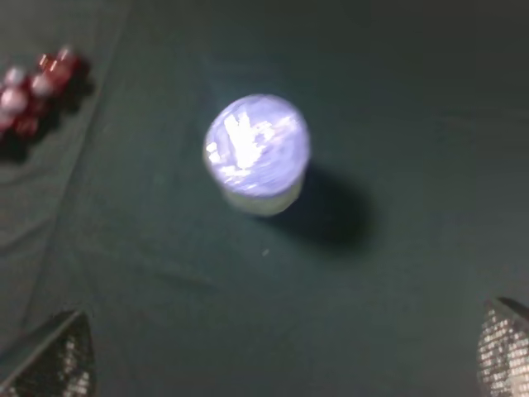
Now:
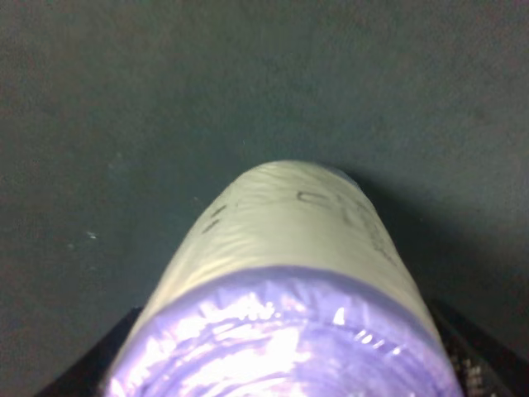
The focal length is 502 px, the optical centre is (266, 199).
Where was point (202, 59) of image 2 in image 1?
[221, 89]
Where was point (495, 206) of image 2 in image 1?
[367, 155]
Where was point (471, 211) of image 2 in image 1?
[355, 158]
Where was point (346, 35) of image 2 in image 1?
[287, 77]
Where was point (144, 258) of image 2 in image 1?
[187, 190]
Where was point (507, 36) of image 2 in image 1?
[359, 76]
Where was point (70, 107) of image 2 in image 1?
[155, 112]
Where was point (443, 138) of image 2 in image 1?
[337, 122]
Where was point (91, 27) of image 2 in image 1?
[169, 76]
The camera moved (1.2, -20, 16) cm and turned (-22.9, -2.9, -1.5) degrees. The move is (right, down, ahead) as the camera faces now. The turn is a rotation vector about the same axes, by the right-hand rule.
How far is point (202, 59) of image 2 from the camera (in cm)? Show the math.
Match in image 1: (221, 89)
Lens distortion: small
Corrected for the turn = (221, 89) rotated by (22.9, 2.9, 1.5) degrees = (247, -156)
Disparity in y = -156 − 59 = -215 px
Pixels from centre = -156 − 199 = -355 px
Depth = (focal length × move down − pixels from centre × move ahead) / disparity = (502 × (-20) − (-355) × 16) / (-215) = (-10040 − (-5680)) / (-215) = -4360 / (-215) = 20.3 cm
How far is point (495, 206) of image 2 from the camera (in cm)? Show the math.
Match in image 1: (367, 155)
Lens distortion: small
Corrected for the turn = (367, 155) rotated by (22.9, 2.9, 1.5) degrees = (413, -65)
Disparity in y = -65 − 206 = -271 px
Pixels from centre = -65 − 199 = -264 px
Depth = (focal length × move down − pixels from centre × move ahead) / disparity = (502 × (-20) − (-264) × 16) / (-271) = (-10040 − (-4224)) / (-271) = -5816 / (-271) = 21.5 cm
